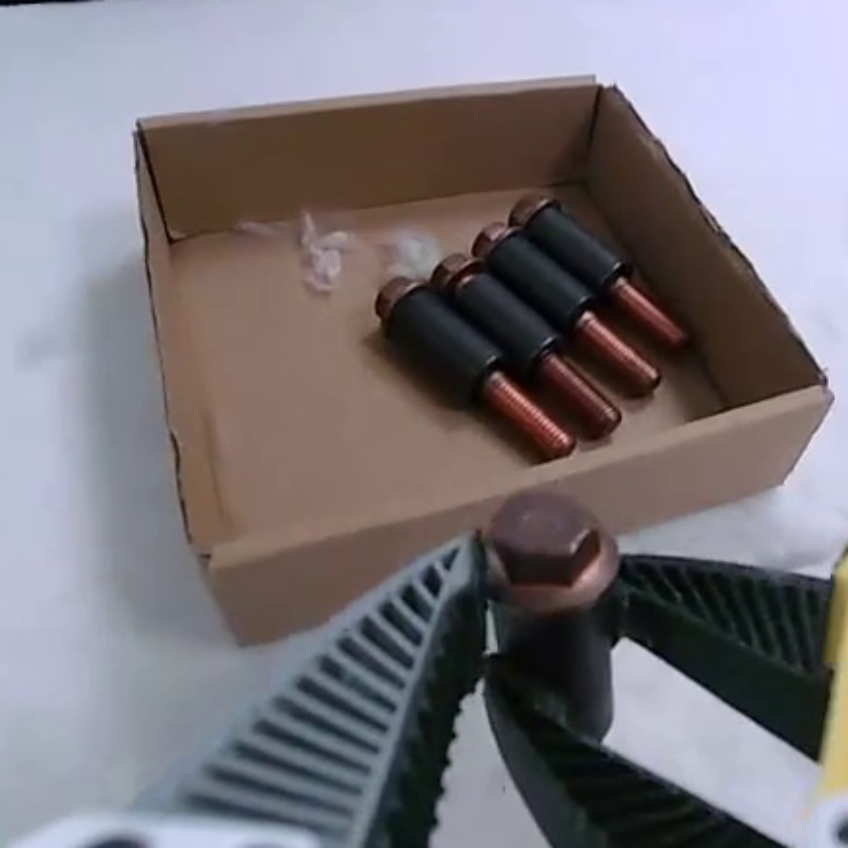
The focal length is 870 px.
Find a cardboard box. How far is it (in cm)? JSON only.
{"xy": [324, 469], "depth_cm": 24.3}
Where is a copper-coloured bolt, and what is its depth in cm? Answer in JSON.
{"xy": [417, 320], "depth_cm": 26.4}
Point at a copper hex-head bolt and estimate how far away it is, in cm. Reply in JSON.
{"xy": [546, 223], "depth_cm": 29.2}
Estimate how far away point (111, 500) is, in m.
0.233
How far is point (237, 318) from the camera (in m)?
0.276
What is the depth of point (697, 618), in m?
0.137
